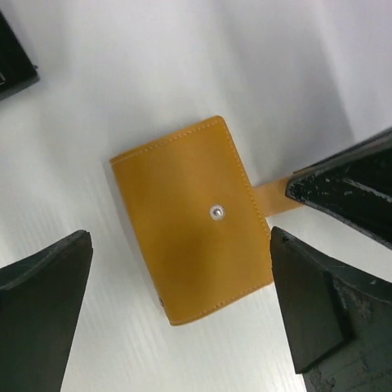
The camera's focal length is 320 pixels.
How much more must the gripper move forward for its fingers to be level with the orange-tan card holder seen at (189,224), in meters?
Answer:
approx. 0.027 meters
